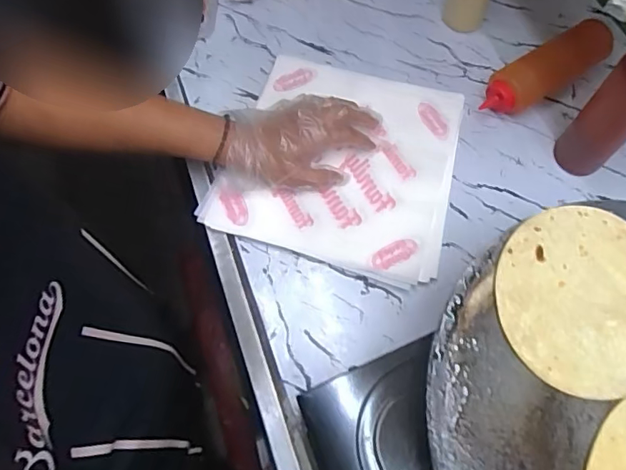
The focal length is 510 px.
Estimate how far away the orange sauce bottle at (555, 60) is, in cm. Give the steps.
Edges: (480, 109), (612, 33)
Actual size ≈ 20.1 cm
Size in the image = √((612 − 480)² + (109 − 33)²) = 152 px
Distance = focal length × actual size / size in the image = 510 × 20.1 / 152 = 67.4 cm
